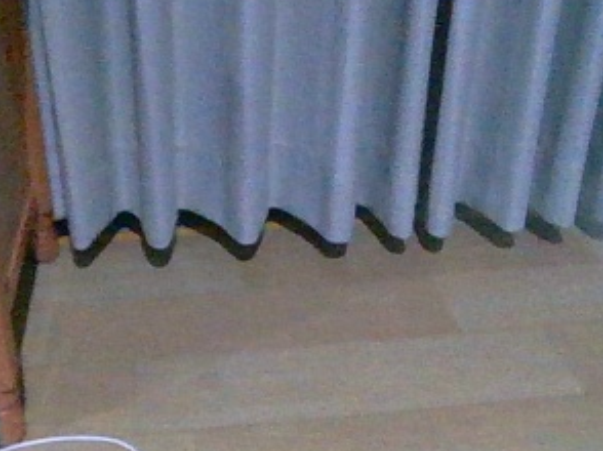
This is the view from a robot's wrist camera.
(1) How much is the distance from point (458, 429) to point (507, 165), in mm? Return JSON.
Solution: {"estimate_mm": 373}
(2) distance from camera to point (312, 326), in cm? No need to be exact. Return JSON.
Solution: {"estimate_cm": 102}
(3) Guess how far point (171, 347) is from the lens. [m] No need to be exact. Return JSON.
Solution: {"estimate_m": 0.97}
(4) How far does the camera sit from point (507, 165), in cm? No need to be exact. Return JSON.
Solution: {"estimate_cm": 108}
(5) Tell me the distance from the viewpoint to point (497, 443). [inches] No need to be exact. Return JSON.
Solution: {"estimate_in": 34}
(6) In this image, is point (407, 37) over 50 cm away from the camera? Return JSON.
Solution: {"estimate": true}
